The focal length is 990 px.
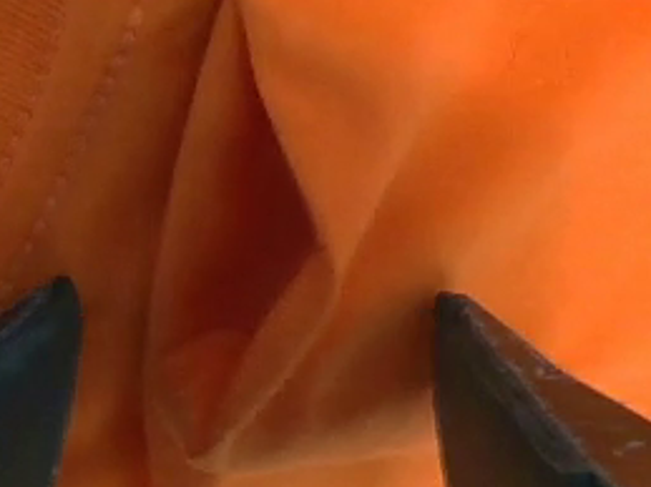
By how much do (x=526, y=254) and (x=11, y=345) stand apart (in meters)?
0.079

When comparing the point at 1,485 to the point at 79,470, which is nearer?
the point at 1,485

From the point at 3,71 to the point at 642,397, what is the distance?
12.4cm

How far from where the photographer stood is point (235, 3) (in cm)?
12.9

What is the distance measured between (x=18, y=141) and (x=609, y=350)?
0.343 ft

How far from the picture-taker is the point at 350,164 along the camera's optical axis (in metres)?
0.134

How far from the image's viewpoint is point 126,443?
0.162 metres

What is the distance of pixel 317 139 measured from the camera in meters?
0.133

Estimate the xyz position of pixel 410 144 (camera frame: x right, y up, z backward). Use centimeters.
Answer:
(1.2, 1.4, -13.7)

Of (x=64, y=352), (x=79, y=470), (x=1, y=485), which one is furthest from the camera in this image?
(x=79, y=470)

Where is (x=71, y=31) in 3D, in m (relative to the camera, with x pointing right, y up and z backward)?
(-0.032, 0.027, -0.122)

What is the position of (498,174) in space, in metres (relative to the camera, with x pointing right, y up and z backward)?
(0.025, 0.010, -0.145)

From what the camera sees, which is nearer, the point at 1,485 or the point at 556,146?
the point at 1,485

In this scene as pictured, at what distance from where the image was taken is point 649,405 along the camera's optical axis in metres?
0.182

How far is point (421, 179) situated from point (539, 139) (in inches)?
0.77

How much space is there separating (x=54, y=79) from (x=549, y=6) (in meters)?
0.071

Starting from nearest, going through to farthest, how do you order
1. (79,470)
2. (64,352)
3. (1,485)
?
1. (1,485)
2. (64,352)
3. (79,470)

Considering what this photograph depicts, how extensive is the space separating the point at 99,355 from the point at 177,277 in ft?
0.060

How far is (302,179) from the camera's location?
0.441 feet

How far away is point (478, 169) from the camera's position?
0.143 meters

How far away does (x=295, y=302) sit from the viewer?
14.3cm

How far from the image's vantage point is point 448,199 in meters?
0.143
